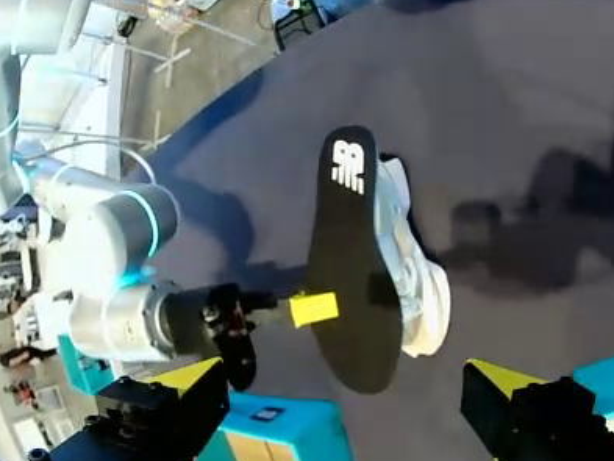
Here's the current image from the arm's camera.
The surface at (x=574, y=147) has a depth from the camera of 0.32 m.
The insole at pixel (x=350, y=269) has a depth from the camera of 0.29 m.
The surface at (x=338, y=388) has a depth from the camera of 0.53 m.
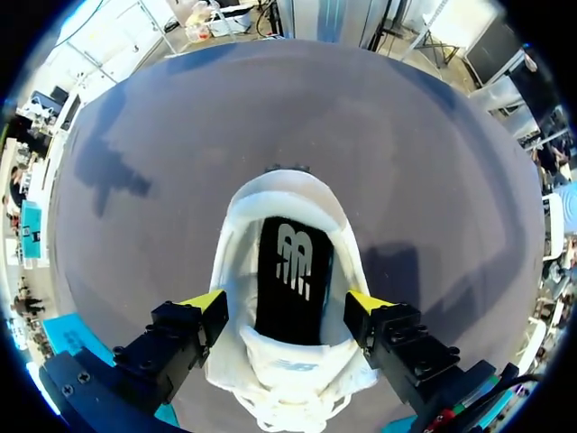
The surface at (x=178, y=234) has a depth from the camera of 0.20 m.
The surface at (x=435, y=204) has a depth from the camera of 0.18 m.
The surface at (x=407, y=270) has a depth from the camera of 0.18 m.
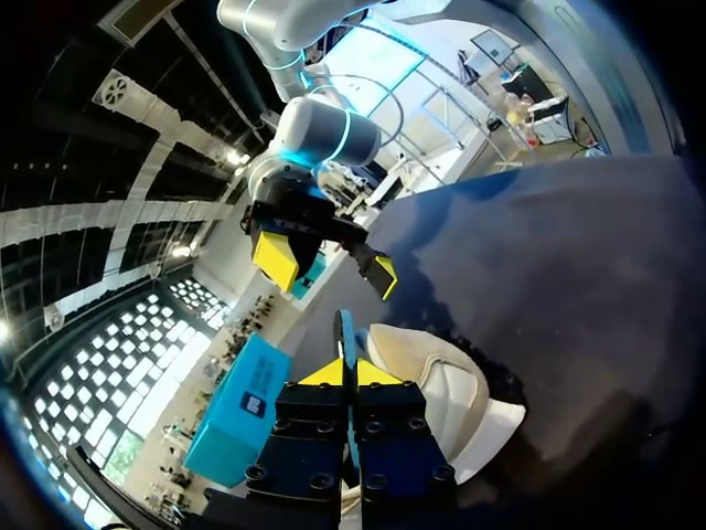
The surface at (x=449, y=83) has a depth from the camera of 2.09 m.
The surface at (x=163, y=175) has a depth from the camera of 3.89 m.
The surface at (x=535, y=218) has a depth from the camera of 0.20 m.
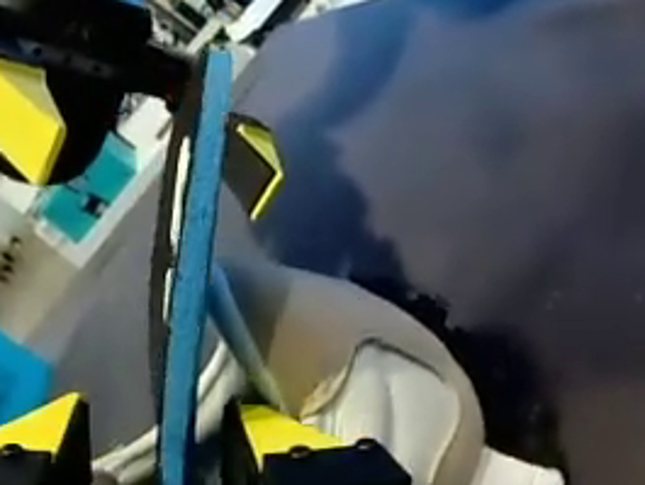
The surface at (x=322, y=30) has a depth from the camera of 0.66 m.
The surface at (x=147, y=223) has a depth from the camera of 0.73 m.
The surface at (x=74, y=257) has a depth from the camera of 1.39 m.
